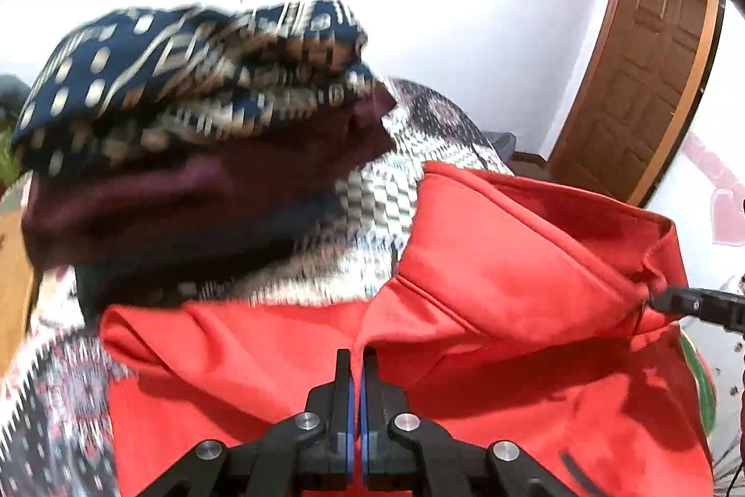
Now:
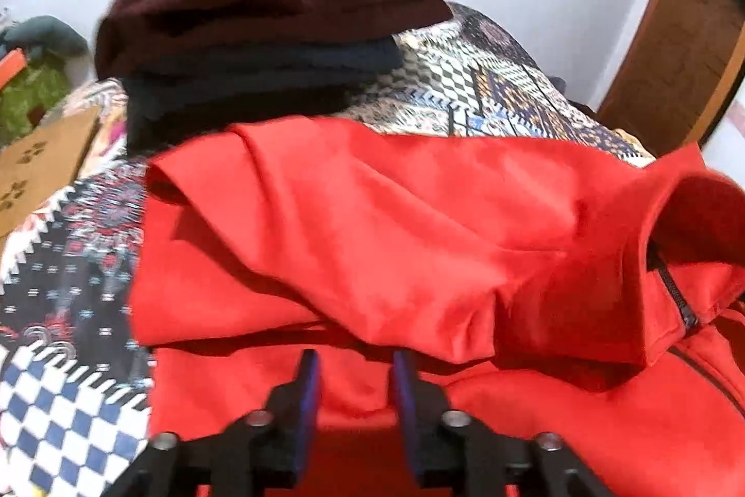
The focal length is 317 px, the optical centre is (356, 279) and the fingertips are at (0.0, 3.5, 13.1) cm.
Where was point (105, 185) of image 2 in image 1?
[67, 367]
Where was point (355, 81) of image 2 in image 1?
[296, 229]
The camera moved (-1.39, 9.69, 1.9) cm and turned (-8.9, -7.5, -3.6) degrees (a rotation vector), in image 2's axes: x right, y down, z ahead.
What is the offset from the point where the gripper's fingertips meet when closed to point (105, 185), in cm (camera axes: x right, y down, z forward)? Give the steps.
Match in image 1: (67, 367)
Lens distortion: too large to triangulate
Estimated depth: about 18.2 cm
Right of the camera: about -19.6 cm
Down from the camera: about -7.4 cm
From the fingertips = (right, down, depth) - fingertips = (-19.6, -7.4, 18.2) - (0.0, 3.5, 13.1) = (-19.6, -10.9, 5.1) cm
Is that point where the fingertips would close? no
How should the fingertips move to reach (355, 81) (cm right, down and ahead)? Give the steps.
Match in image 1: (296, 229)
Lens distortion: too large to triangulate
Estimated depth: about 24.1 cm
Right of the camera: about -0.1 cm
Down from the camera: about -17.5 cm
From the fingertips = (right, down, depth) - fingertips = (-0.1, -17.5, 24.1) - (0.0, 3.5, 13.1) = (-0.1, -21.0, 11.0) cm
Is that point where the fingertips would close? no
